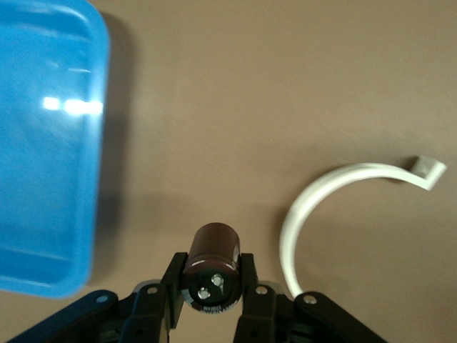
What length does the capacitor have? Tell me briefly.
The real-world length of the capacitor comes to approximately 4.8cm.
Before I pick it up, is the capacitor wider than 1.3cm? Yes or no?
yes
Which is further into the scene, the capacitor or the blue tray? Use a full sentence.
Out of the capacitor and the blue tray, the one further from the camera is the blue tray.
